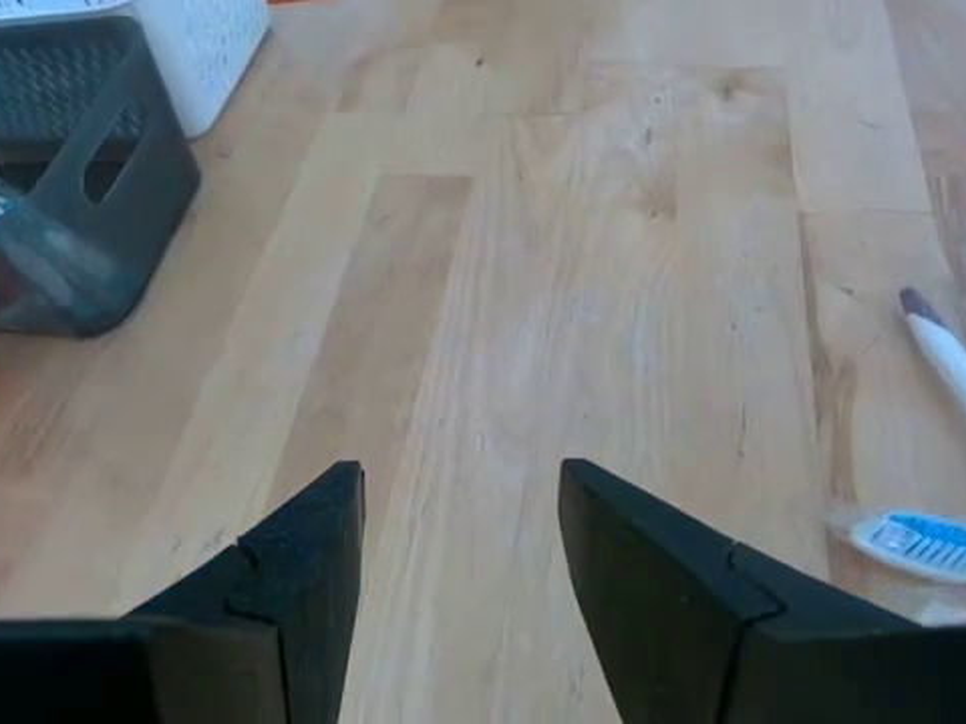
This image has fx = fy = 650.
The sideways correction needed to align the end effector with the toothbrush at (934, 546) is 142 mm to the right.
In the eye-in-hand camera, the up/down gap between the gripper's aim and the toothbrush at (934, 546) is 54 mm down.
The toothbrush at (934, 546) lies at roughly 182 mm from the camera.
